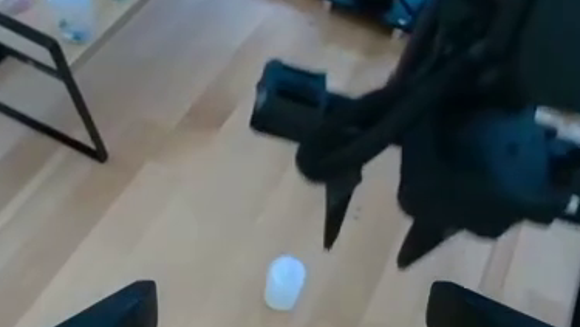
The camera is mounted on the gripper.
- In the real world, how wide is the bottle near 283,282, in mm? Answer in JSON.
- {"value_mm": 35}
- Need depth of the bottle near 283,282 from the camera. (in mm) Answer in JSON.
- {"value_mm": 447}
